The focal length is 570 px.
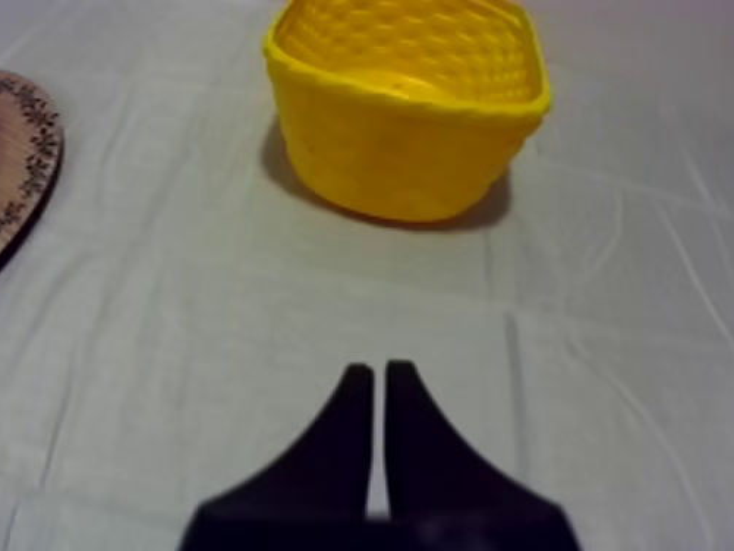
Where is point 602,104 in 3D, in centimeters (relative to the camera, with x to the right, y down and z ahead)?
(25.4, -18.7, 56.2)

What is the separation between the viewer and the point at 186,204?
0.357m

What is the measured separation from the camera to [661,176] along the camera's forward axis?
493 millimetres

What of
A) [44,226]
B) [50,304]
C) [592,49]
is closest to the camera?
[50,304]

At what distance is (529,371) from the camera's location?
0.319m

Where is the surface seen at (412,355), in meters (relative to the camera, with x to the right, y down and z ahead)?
(0.025, 0.044, 0.313)

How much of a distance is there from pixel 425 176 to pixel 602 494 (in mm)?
211

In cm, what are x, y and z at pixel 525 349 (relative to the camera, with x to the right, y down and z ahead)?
(9.4, 4.4, 32.9)

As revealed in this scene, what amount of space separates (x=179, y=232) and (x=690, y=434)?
0.345m

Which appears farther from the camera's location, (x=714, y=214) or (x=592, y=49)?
(x=592, y=49)

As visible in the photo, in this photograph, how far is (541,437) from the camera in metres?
0.291

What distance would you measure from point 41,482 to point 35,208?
18.8 centimetres

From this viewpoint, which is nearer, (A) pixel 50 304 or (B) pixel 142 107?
(A) pixel 50 304

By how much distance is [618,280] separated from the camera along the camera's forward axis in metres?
0.384

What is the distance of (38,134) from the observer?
361 mm

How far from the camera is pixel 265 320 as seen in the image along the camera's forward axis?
31.0 centimetres

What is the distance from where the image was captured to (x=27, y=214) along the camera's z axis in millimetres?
310

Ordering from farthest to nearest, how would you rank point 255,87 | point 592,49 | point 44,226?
point 592,49, point 255,87, point 44,226

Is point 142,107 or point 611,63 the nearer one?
point 142,107

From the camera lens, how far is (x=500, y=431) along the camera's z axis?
11.39 inches

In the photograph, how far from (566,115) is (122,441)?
48.4cm

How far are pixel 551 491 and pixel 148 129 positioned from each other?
368 millimetres

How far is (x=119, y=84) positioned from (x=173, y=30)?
110 mm
